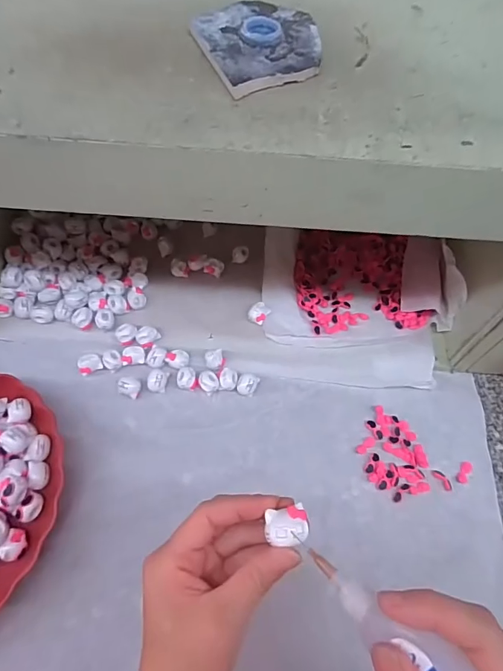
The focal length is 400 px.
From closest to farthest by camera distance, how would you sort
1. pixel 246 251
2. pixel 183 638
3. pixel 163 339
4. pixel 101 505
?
pixel 183 638 < pixel 101 505 < pixel 163 339 < pixel 246 251

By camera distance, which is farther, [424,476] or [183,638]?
[424,476]

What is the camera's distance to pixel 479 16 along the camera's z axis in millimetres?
331

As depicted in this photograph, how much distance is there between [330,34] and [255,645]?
50.8 centimetres

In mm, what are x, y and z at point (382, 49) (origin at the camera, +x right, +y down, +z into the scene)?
(98, -214, 296)

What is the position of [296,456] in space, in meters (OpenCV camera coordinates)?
(0.048, 0.130, 0.439)

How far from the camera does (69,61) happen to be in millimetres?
275

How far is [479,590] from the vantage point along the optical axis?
1.256ft

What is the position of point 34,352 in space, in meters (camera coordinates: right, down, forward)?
(-0.256, 0.020, 0.481)

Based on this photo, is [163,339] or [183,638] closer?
[183,638]

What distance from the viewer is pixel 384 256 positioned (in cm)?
54.0

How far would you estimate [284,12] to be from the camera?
0.302m

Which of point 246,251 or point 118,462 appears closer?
point 118,462

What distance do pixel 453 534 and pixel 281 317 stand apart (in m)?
0.287

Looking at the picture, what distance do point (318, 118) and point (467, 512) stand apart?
1.307 feet

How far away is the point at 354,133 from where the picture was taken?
25.0 centimetres

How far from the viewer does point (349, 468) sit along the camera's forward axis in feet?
1.418

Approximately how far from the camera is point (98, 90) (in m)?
0.260

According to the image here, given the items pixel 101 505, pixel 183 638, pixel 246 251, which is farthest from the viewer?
pixel 246 251

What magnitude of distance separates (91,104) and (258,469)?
1.175 ft

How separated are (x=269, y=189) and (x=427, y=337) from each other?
12.52 inches

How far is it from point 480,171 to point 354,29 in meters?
0.166

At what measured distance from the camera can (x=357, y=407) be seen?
46.2 cm
